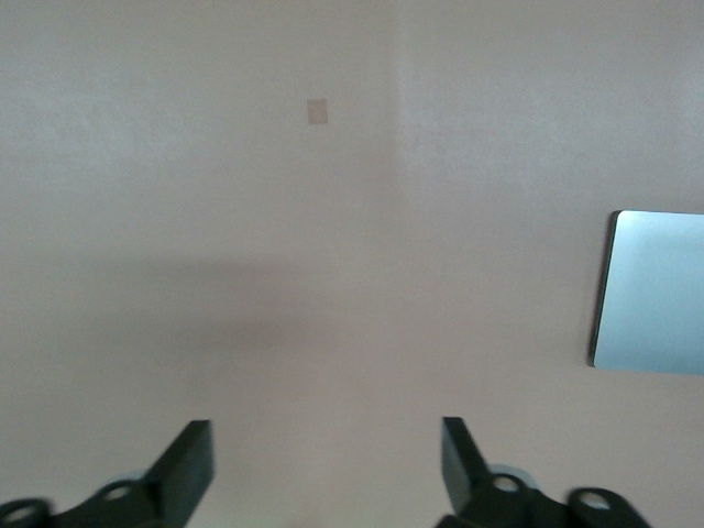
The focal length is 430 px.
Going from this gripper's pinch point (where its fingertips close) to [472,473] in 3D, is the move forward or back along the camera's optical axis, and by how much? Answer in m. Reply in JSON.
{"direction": "back", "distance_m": 0.050}

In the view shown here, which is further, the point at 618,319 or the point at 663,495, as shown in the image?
the point at 663,495

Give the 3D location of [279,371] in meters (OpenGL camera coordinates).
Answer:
(-0.104, -0.141, -0.586)

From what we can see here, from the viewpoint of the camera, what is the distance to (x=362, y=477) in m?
0.612

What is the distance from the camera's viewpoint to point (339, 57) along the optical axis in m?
0.512

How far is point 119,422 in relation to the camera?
60.9cm

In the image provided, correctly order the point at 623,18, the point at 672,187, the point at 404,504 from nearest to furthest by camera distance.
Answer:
the point at 623,18 < the point at 672,187 < the point at 404,504

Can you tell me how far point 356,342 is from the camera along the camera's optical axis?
22.65 inches

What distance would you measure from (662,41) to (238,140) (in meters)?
0.520

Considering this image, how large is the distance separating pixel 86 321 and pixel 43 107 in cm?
28.2

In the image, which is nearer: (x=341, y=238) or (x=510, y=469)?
(x=341, y=238)

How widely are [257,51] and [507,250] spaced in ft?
1.300

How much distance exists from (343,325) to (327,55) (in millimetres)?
338

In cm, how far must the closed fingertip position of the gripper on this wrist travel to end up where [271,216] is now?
41.7

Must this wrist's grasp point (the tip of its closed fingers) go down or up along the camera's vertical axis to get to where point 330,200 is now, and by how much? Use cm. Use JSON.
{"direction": "up", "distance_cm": 14.9}

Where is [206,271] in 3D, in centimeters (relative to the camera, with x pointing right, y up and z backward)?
(-19.8, -0.3, -56.4)

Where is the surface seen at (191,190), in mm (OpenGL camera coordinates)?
(-210, 100, -546)

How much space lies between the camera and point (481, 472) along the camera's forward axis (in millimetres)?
115

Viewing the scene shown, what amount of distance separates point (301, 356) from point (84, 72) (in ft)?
1.487

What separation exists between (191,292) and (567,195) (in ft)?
1.646

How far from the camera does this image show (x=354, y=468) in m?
0.610

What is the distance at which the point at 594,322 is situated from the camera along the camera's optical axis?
0.560 meters

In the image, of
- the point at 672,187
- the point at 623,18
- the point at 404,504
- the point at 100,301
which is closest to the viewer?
the point at 623,18

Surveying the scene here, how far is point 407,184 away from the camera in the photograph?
0.536 meters

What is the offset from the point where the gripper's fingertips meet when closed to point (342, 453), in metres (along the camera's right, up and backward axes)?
(-0.008, -0.202, -0.442)

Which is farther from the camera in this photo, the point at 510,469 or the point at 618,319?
the point at 510,469

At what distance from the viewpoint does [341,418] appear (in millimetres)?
596
